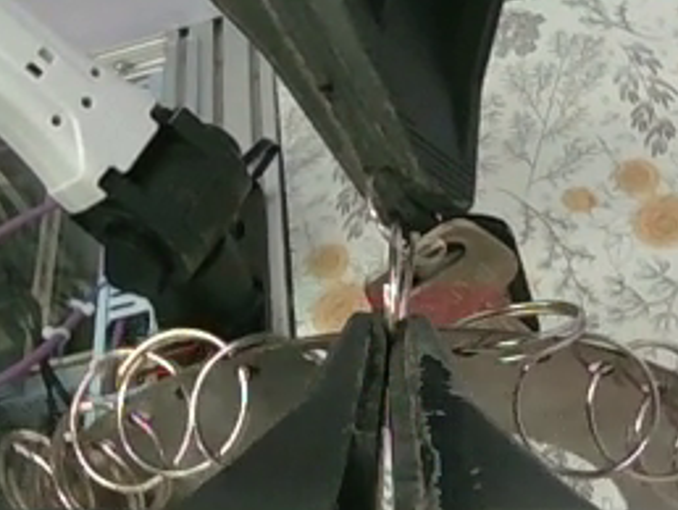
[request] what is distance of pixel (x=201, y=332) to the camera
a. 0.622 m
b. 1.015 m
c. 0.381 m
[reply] a.
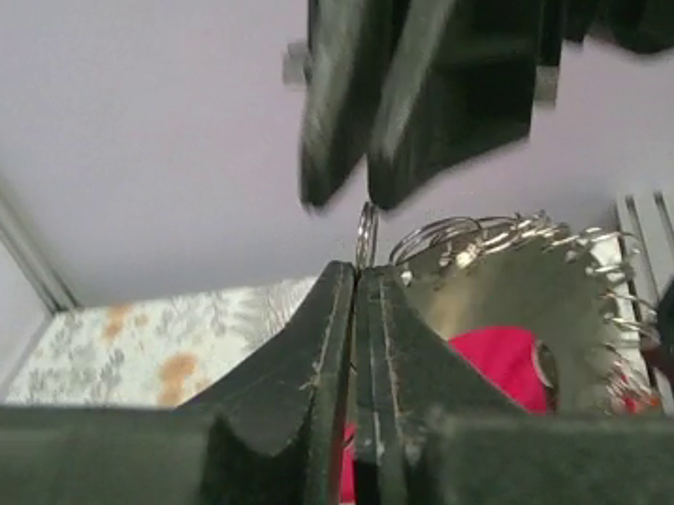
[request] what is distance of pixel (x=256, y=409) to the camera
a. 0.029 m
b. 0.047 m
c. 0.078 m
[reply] c.
